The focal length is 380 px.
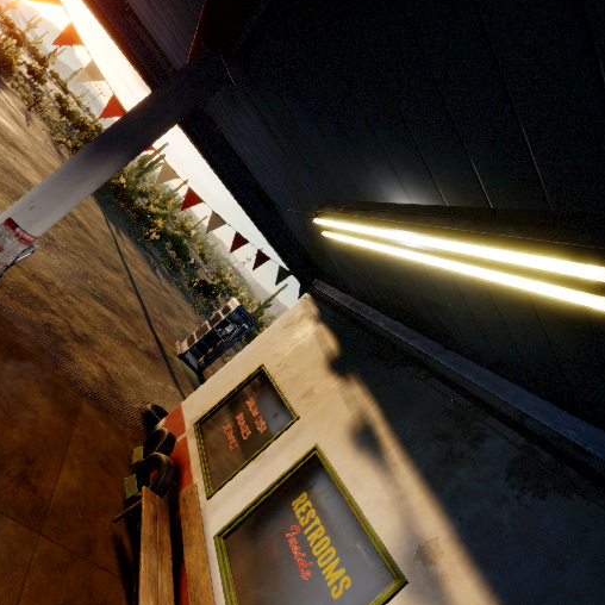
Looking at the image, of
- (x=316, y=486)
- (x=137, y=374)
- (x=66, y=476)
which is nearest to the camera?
(x=316, y=486)

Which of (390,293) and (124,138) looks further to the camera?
(390,293)

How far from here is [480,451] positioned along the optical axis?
3.36 metres

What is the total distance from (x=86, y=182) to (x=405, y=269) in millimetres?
2772

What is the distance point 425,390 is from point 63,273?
29.4 feet

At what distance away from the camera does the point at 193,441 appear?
5.99 meters

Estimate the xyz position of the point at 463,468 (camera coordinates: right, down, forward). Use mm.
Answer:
(1371, 1425, 3336)

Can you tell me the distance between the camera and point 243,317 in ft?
43.1

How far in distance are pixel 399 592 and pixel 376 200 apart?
3001 millimetres

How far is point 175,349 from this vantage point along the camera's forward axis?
12.9 meters

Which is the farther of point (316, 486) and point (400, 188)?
point (316, 486)

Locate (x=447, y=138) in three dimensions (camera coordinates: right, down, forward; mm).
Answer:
(719, -818, 1965)

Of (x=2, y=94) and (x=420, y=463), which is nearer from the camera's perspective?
(x=420, y=463)

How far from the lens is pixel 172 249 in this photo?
123 ft

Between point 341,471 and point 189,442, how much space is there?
3043 millimetres

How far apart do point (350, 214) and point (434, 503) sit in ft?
8.37

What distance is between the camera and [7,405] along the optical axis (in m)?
4.39

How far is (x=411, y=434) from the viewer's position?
3873 mm

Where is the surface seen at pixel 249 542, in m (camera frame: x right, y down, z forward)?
(-0.58, 2.59, 4.05)

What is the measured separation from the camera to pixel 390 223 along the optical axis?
9.38 feet

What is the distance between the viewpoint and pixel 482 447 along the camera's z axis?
338 cm

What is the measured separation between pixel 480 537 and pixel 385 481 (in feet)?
3.04

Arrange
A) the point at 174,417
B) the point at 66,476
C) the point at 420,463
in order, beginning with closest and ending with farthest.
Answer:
the point at 420,463 < the point at 66,476 < the point at 174,417
